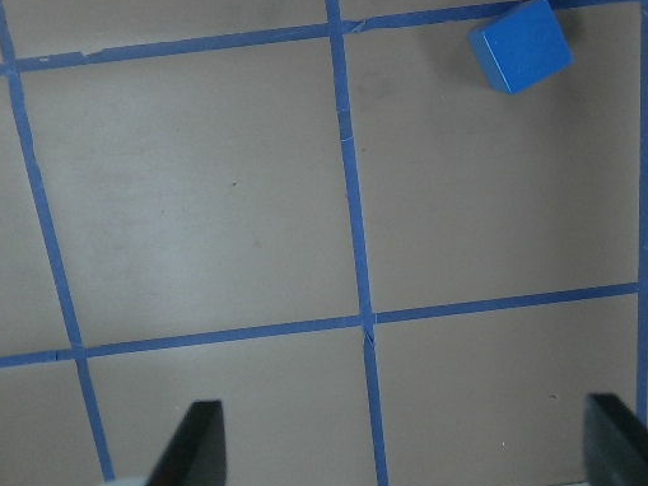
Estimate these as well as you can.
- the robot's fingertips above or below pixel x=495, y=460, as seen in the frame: above
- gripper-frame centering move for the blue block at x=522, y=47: 9.9 centimeters right / 13.5 centimeters up
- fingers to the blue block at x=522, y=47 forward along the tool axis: 25.8 centimeters
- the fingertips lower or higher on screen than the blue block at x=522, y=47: lower
